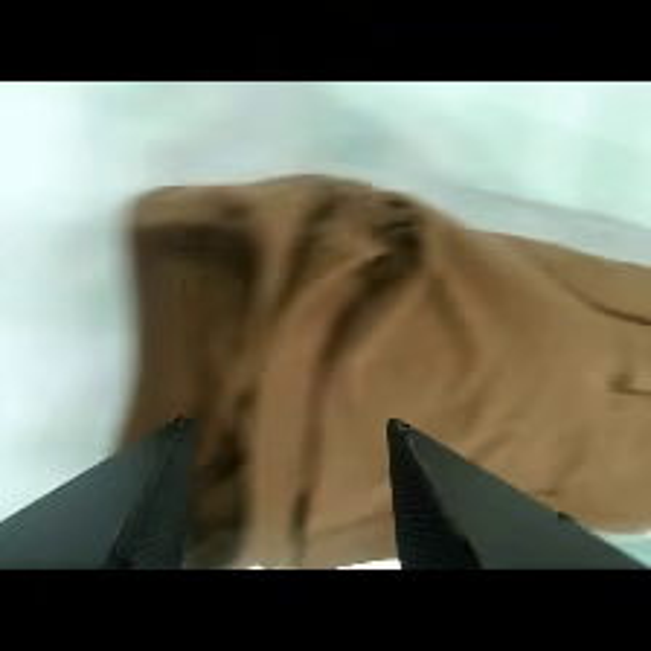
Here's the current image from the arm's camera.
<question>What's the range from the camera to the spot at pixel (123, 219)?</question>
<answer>243 mm</answer>
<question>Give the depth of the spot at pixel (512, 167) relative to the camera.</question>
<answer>320 mm</answer>
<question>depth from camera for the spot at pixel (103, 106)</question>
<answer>223 mm</answer>
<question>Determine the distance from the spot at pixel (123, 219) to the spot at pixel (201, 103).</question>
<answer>48 mm</answer>
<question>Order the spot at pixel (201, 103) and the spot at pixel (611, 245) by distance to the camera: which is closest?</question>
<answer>the spot at pixel (201, 103)</answer>
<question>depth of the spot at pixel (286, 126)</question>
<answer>257 mm</answer>
